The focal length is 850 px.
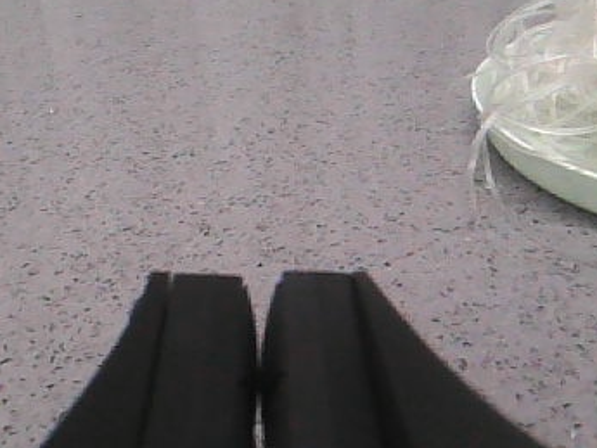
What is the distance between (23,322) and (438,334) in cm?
12.3

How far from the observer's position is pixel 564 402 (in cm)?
22.2

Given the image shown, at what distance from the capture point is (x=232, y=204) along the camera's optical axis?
317 mm

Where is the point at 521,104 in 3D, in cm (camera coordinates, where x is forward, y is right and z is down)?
(32.1, 8.4, -4.5)

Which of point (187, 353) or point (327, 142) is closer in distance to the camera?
point (187, 353)

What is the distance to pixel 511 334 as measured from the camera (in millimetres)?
245

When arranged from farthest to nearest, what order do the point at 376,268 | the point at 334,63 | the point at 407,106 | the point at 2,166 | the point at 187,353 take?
the point at 334,63 → the point at 407,106 → the point at 2,166 → the point at 376,268 → the point at 187,353

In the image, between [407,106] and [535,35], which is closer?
[535,35]

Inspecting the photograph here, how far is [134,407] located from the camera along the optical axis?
85 millimetres

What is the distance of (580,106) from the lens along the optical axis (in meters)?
0.309

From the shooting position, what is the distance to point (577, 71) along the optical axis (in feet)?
1.032

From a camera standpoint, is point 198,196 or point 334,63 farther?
point 334,63

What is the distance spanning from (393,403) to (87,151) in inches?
11.78

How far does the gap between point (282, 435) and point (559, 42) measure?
27.4 centimetres

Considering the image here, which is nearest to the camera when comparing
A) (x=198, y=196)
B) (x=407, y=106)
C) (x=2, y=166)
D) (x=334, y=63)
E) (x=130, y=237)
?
(x=130, y=237)

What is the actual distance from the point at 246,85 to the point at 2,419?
237mm

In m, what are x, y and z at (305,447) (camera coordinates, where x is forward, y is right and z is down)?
(0.085, 0.001, 0.021)

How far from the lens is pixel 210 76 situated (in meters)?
0.434

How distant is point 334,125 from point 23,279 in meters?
0.155

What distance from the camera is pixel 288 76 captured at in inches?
16.88

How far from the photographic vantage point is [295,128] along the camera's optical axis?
37.2 cm

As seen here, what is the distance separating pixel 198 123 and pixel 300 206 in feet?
0.303

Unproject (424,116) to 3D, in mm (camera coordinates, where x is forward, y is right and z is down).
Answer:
(378, 56, -48)
